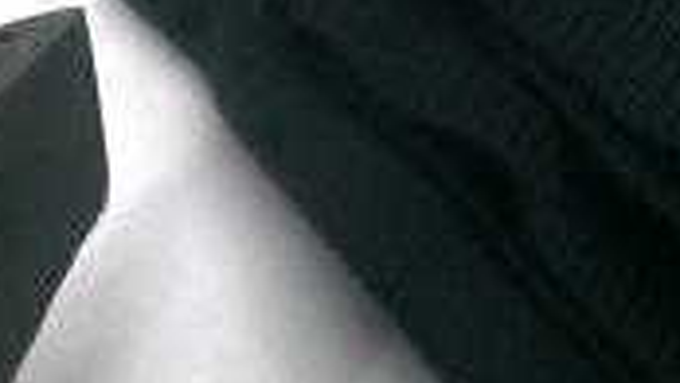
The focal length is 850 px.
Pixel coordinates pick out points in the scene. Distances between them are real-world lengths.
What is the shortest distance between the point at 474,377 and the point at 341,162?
38 mm

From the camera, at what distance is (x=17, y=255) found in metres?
0.089

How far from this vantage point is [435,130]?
12.6 cm

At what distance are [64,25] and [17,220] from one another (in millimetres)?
24

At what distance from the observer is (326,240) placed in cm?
13.5

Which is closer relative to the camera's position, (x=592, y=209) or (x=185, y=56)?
(x=592, y=209)

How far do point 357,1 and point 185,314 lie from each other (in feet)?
0.188

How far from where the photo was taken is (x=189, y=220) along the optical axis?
0.144 metres

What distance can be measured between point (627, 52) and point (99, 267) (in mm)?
90

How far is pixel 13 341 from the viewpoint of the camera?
0.294ft

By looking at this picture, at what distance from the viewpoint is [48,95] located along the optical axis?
3.69 inches

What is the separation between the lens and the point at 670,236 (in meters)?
0.127

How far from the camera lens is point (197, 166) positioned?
0.483ft

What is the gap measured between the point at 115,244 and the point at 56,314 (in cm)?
1.4

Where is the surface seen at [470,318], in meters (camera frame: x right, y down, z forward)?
(0.020, 0.019, 0.131)

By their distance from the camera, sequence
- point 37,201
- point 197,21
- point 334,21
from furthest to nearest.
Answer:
point 197,21 → point 334,21 → point 37,201

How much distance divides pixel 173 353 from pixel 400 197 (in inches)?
1.73

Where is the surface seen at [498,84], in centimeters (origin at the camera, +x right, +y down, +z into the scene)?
(2.4, -1.6, 12.7)

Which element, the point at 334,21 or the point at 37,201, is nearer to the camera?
the point at 37,201

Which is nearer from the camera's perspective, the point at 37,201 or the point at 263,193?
the point at 37,201

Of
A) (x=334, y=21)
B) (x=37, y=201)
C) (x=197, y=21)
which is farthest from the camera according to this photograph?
(x=197, y=21)

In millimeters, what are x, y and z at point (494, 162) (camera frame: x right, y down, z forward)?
(23, -4, 125)

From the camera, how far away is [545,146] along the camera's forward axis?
4.98 inches
